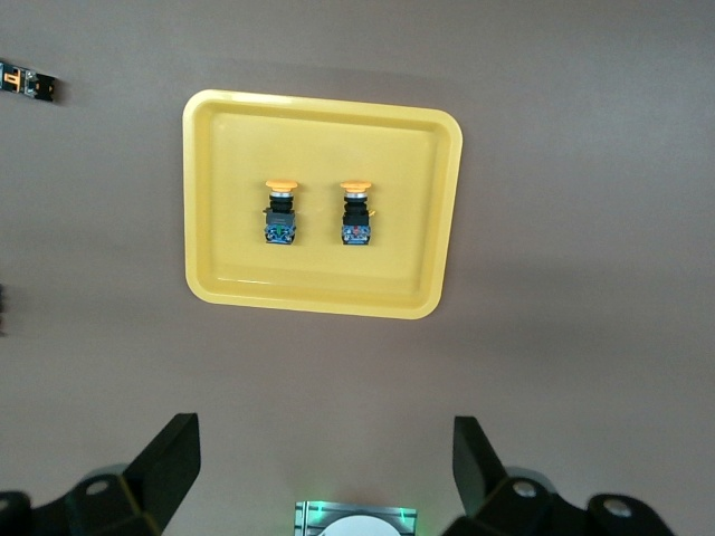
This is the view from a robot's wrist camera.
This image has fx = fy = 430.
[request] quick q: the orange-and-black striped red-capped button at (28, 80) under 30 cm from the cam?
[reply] no
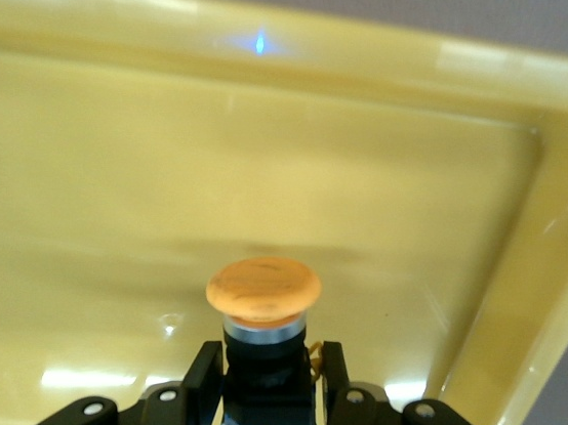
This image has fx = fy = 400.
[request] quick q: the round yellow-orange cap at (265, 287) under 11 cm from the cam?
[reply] no
